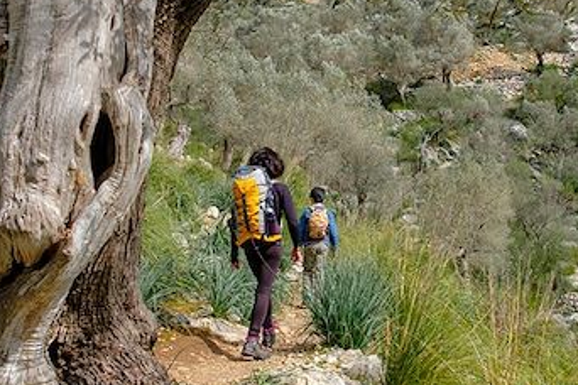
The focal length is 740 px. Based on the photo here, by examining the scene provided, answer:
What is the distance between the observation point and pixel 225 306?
290 inches

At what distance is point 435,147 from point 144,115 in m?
29.7

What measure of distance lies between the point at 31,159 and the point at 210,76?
15.1 m

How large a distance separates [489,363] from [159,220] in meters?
4.56

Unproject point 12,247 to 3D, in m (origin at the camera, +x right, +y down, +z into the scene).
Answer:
(-0.96, 0.19, 2.55)

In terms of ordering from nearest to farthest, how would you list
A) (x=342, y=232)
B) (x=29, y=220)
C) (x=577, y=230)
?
(x=29, y=220) < (x=342, y=232) < (x=577, y=230)

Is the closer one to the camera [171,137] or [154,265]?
[154,265]

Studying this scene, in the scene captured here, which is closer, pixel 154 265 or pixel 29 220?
pixel 29 220

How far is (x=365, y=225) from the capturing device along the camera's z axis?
10.4m

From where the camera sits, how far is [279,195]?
7234mm

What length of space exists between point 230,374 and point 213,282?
5.94 feet

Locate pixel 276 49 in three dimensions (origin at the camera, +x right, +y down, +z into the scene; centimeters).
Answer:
(-48, -516, 2677)

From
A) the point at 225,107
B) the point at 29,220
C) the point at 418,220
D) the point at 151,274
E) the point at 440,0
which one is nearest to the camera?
the point at 29,220

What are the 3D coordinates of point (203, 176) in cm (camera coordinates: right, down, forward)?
(-148, -28, 1271)

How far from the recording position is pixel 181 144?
44.8 feet

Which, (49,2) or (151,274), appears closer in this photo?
(49,2)

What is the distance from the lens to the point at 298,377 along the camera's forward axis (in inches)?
216

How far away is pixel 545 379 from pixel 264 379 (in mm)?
1930

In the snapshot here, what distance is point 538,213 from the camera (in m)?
28.8

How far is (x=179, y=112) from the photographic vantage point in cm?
1712

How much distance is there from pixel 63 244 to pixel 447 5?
2986mm

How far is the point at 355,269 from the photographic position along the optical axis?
23.7 ft

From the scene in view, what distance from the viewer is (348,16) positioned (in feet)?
113
